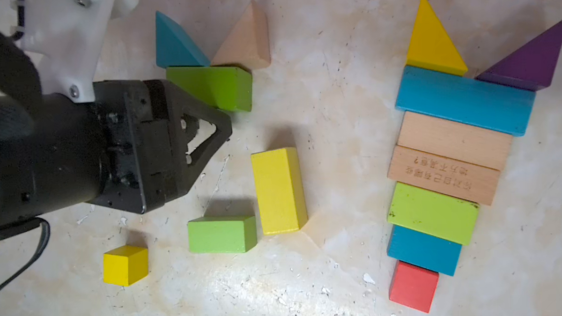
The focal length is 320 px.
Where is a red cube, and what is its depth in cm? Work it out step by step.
Location: (413, 285)
Opposite edges: (392, 280), (434, 293)
Size in the image = sqrt((434 - 392)^2 + (293 - 280)^2) = 44 px
Actual size ≈ 3.2 cm
Depth = focal length * actual size / size in the image = 320 * 3.2 / 44 = 23.3 cm
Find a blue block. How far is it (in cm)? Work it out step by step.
Location: (482, 104)
Opposite edges: (400, 85), (530, 115)
Size in the image = sqrt((530 - 400)^2 + (115 - 85)^2) = 133 px
Actual size ≈ 9.0 cm
Depth = focal length * actual size / size in the image = 320 * 9.0 / 133 = 21.7 cm
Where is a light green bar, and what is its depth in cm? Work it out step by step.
Location: (426, 211)
Opposite edges: (392, 200), (474, 225)
Size in the image = sqrt((474 - 392)^2 + (225 - 200)^2) = 86 px
Actual size ≈ 6.1 cm
Depth = focal length * actual size / size in the image = 320 * 6.1 / 86 = 22.7 cm
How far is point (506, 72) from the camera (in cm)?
20.6
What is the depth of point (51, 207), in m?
0.156
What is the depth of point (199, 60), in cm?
24.8
